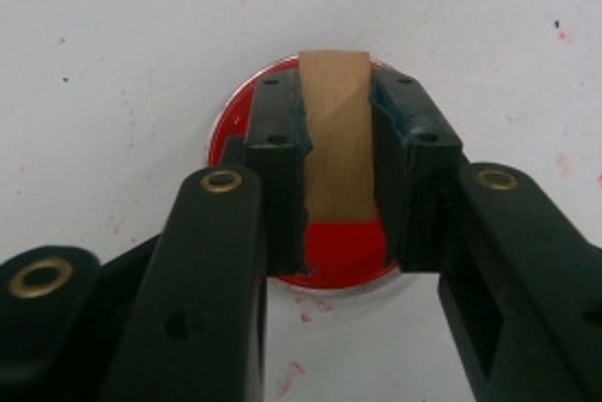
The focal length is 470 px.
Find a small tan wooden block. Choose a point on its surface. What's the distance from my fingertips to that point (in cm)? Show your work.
Where the fingertips would meet: at (329, 121), depth ≈ 10.8 cm
Small tan wooden block: at (333, 70), depth ≈ 10.8 cm
Forward = object depth − fingertip depth = 10.8 − 10.8 = 0.0 cm
Right of the fingertips ≈ 0.1 cm
Down from the fingertips ≈ -1.2 cm
Straight-line distance = √(forward² + right² + down²) = √(0.0² + 0.1² + (-1.2)²) = 1.2 cm
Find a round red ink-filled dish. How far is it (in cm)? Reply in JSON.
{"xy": [344, 244], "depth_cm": 14.5}
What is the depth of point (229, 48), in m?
0.178
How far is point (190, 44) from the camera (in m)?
0.179
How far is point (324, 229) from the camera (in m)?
0.146
